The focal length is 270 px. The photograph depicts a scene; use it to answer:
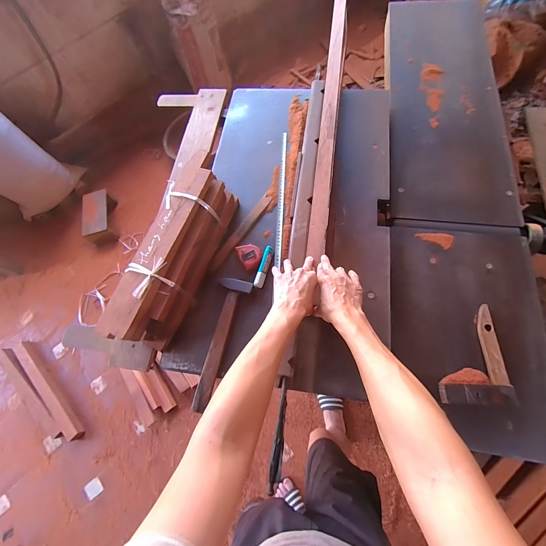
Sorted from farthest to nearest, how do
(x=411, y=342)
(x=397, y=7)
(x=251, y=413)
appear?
(x=397, y=7)
(x=411, y=342)
(x=251, y=413)

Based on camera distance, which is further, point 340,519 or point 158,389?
point 158,389

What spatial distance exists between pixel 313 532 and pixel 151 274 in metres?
0.548

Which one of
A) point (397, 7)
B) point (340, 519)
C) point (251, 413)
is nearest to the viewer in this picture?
point (251, 413)

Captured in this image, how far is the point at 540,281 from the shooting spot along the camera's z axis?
3.037 ft

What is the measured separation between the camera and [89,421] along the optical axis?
1276 millimetres

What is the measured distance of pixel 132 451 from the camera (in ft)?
4.037

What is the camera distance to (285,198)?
73.8cm

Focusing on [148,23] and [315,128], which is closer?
[315,128]

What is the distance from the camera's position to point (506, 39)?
155.7cm

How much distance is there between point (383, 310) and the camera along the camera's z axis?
60.9 cm

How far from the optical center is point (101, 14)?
153.5cm

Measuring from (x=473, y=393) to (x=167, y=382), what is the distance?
3.900ft

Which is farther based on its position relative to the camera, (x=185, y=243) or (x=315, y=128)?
(x=315, y=128)

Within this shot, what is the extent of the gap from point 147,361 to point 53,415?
1.110 m

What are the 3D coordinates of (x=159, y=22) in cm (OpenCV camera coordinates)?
(-67.7, -149.1, 162.4)

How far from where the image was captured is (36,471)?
3.997 ft

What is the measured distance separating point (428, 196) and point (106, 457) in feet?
5.373

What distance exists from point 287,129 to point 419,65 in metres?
0.518

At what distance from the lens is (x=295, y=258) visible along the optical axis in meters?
0.626

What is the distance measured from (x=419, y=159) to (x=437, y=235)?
9.91 inches

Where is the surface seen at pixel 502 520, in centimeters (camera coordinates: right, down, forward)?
(19.2, 20.7, 22.7)

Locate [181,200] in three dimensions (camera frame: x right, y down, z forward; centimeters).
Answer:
(-20.7, -16.5, 62.1)
